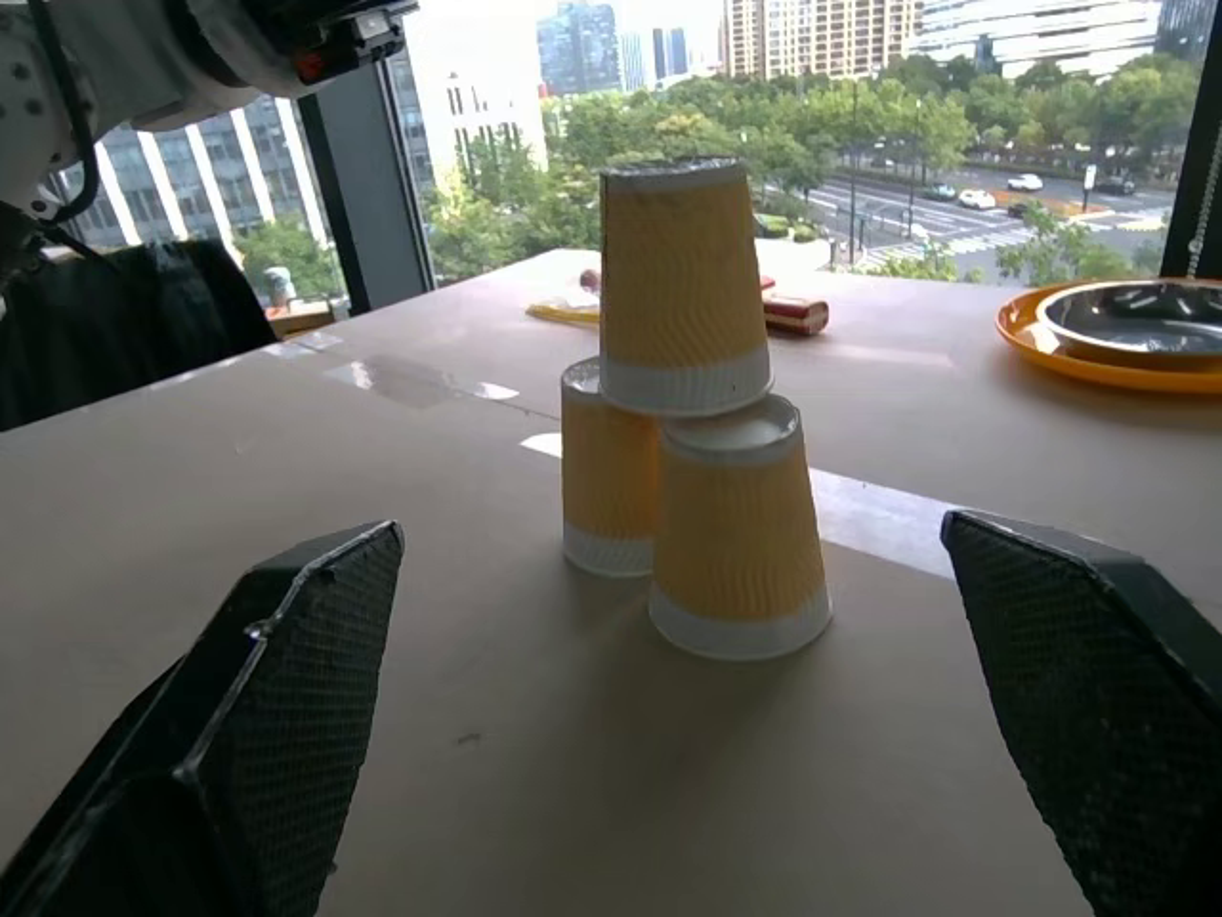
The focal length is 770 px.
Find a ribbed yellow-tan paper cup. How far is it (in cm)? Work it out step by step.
Position in the image: (684, 339)
Edge pixels: (686, 161), (686, 415)
Apparent size = 415 - 161 = 254 px
Actual size ≈ 8.3 cm
Depth = focal length × actual size / apparent size = 770 × 8.3 / 254 = 25.2 cm
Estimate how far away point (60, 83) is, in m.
0.26
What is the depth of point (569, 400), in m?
0.33
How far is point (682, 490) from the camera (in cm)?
27.6
